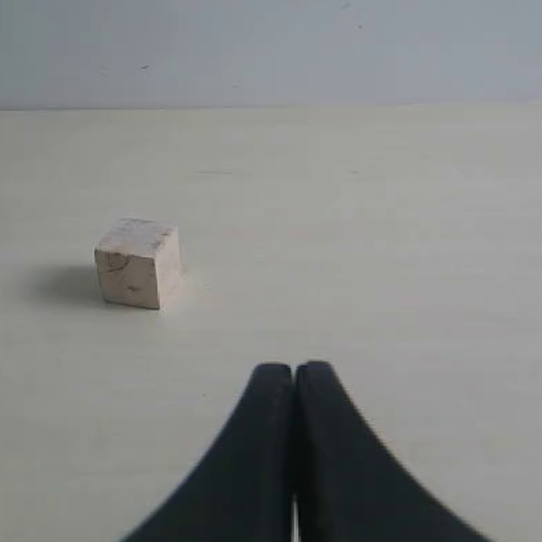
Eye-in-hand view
Q: teleop check: sideways distance from claw to the tiniest pale cube?
A: 8.5 cm left.
Q: Given the gripper's current pointing direction, how far ahead of the fingertips is the tiniest pale cube?
A: 26.8 cm.
